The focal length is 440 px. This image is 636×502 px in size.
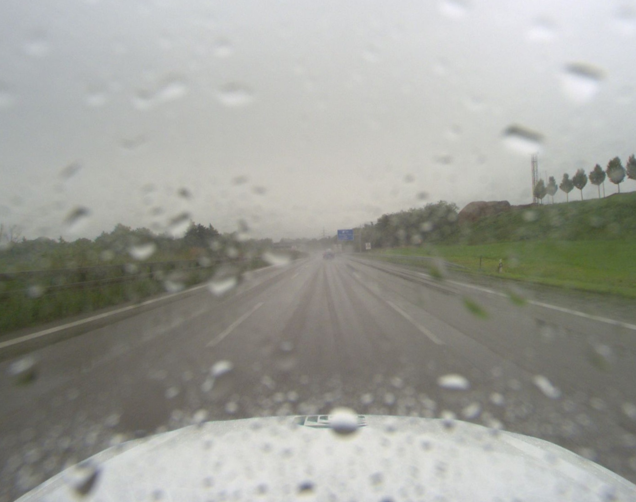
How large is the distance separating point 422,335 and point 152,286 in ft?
39.6

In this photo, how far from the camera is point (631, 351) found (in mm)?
6290

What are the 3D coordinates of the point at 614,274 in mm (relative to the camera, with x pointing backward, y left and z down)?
(-20118, -13566, 1061)

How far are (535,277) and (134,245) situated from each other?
58.3 feet

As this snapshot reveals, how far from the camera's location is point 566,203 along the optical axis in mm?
70641

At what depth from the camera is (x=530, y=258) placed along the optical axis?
3121 centimetres

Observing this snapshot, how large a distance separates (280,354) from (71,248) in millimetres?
9143

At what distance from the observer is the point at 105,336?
8.30m

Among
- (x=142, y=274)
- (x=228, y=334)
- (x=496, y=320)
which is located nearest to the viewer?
(x=228, y=334)

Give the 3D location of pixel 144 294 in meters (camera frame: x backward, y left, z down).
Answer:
(-15.46, 6.04, 1.48)

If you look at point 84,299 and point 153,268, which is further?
point 153,268

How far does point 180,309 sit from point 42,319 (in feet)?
10.3

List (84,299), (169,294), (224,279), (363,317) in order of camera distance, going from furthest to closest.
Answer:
(224,279), (169,294), (84,299), (363,317)

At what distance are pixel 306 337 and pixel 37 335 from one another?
207 inches

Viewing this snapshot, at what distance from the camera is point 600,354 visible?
6103mm

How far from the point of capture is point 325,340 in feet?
24.8

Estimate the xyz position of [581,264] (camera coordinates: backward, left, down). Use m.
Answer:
(-24.85, -14.85, 0.77)

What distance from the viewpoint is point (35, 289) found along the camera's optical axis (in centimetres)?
1042

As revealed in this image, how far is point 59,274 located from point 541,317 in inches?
470

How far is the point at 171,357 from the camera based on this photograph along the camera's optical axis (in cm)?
650

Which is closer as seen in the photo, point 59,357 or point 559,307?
point 59,357

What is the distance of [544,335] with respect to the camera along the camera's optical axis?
753 cm

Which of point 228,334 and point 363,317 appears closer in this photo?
point 228,334
